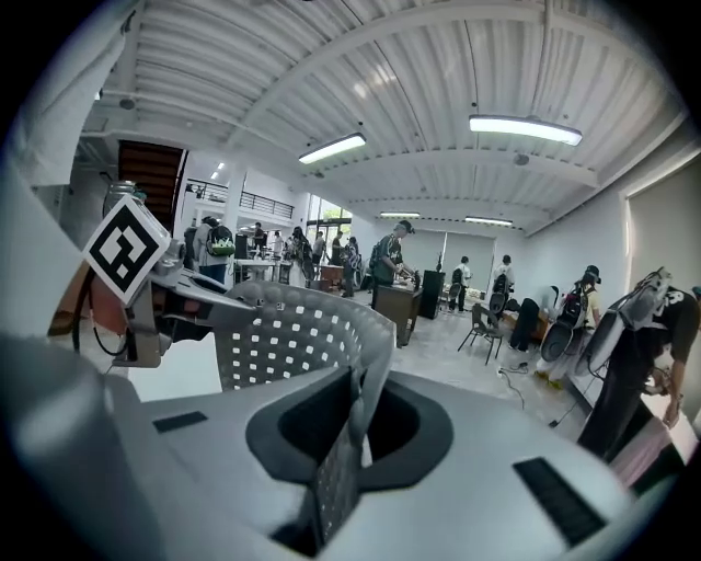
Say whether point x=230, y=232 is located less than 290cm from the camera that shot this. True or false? True
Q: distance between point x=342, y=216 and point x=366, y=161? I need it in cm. 214cm
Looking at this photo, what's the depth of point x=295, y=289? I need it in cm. 21cm
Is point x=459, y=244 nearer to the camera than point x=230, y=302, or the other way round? Point x=230, y=302
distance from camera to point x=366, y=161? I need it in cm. 258cm
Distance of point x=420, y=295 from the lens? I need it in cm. 260cm
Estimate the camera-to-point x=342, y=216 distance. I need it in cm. 463cm
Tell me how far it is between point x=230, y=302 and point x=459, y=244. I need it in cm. 549cm
